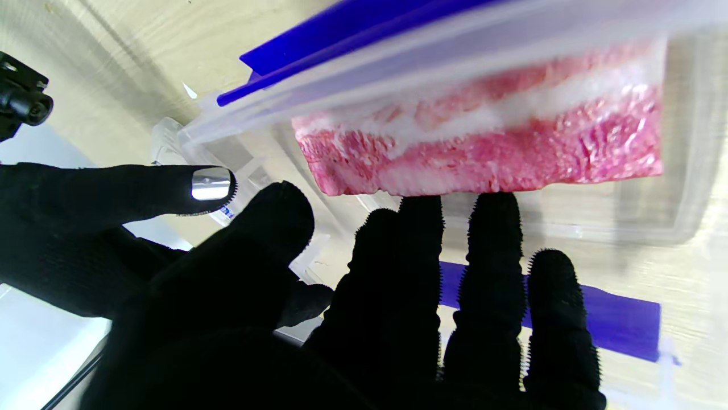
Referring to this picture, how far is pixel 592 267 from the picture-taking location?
156 millimetres

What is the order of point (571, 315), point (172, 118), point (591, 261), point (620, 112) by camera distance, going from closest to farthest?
1. point (620, 112)
2. point (571, 315)
3. point (591, 261)
4. point (172, 118)

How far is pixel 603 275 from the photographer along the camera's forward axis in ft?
0.51

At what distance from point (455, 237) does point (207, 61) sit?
183mm

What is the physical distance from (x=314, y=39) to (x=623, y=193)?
0.463 feet

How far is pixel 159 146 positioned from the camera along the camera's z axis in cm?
31.2

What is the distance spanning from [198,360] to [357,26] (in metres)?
0.12

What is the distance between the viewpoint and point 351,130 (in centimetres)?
11.0

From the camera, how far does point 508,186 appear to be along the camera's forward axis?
0.10m

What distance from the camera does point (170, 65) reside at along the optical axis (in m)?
0.21

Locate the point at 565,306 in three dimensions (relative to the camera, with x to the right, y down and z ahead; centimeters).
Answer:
(6.9, 3.6, 11.1)

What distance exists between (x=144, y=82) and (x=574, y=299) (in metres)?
0.31

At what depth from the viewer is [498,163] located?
0.308 feet

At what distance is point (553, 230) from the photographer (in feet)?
0.50

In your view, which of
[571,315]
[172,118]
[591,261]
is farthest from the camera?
[172,118]

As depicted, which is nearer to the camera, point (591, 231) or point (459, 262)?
point (591, 231)

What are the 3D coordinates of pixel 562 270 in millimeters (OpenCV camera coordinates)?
(72, 25, 119)

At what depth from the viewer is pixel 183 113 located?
0.24 m

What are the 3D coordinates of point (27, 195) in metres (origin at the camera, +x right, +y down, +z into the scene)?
(-0.133, -0.004, 0.117)

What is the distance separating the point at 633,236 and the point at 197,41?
0.792 feet

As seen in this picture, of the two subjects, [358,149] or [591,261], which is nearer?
[358,149]

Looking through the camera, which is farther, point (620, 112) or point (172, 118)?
point (172, 118)

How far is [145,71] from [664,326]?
0.37 m
